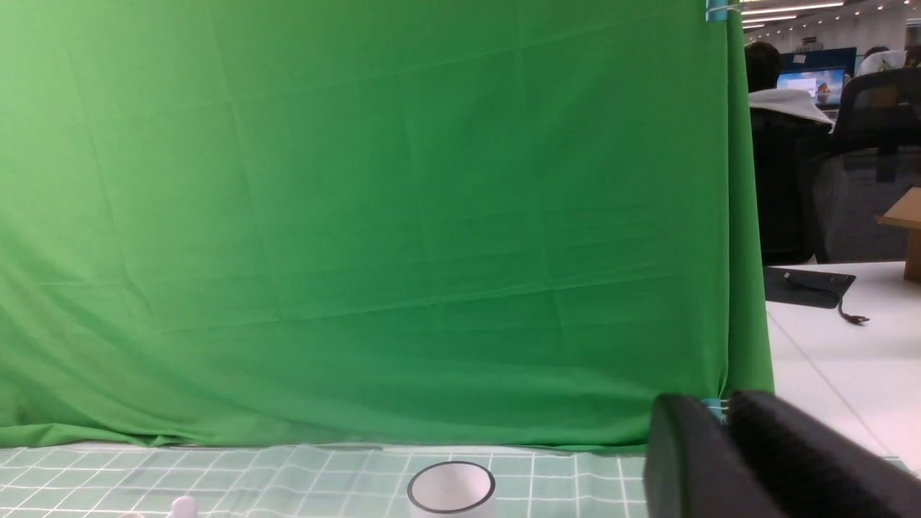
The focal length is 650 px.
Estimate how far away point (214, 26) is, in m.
0.694
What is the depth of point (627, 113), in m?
0.648
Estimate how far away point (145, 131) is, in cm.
74.4
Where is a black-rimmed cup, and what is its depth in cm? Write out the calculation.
Position in the image: (451, 489)
Endpoints: (406, 489), (495, 489)
Span in the image = 495 - 406 = 89 px
True span ≈ 7.7 cm
Distance = focal length × true span / span in the image = 650 × 7.7 / 89 = 56.2 cm
